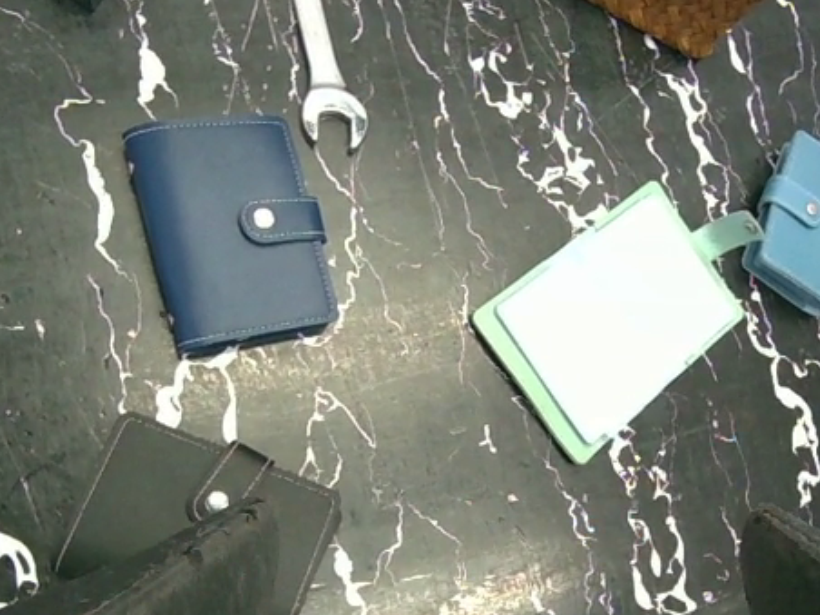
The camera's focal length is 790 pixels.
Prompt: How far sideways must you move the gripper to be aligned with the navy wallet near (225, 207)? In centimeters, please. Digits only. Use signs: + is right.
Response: -13.4

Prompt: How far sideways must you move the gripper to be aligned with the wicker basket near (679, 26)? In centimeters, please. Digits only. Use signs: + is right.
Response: +10.3

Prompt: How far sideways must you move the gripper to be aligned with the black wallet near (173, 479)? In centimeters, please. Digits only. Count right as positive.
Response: -15.0

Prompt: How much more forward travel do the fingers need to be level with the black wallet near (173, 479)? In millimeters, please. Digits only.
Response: 119

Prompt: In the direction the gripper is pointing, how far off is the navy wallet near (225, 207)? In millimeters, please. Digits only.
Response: 228

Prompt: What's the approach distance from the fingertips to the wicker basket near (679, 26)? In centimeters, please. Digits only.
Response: 42.2

